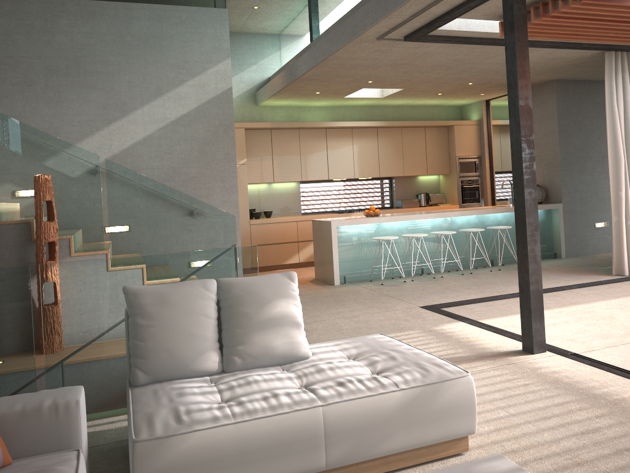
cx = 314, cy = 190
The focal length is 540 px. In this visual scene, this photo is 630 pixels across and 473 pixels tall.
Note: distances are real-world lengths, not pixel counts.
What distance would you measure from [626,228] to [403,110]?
197 inches

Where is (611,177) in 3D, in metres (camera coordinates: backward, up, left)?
(-7.15, 0.18, -3.89)

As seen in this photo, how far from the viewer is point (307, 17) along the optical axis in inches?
343

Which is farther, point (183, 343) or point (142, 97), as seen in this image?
point (142, 97)

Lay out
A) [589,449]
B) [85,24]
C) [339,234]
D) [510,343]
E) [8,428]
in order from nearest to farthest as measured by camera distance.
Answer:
[8,428] → [589,449] → [510,343] → [85,24] → [339,234]

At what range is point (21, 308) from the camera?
3197mm

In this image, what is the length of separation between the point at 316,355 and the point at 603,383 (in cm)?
188

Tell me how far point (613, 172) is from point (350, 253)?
3.67 meters

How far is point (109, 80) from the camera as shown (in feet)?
21.8

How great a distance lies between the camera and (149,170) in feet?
22.2

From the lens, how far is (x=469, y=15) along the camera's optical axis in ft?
17.5

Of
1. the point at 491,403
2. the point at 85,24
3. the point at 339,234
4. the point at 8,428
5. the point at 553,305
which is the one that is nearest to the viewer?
the point at 8,428

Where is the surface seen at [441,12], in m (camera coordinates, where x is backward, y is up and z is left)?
(-5.16, 1.69, -1.20)

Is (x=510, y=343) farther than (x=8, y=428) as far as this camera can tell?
Yes

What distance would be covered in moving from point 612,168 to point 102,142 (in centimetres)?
651

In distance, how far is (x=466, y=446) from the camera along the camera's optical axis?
2.64 m

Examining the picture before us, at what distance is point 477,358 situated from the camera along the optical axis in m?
4.09

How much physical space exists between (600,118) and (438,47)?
445cm

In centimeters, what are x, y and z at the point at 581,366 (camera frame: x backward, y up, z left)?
(-377, -122, -185)

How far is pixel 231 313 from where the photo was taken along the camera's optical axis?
294 cm

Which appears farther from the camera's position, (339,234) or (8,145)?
(339,234)

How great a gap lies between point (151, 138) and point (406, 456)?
5269 mm

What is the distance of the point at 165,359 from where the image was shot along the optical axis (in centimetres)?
274
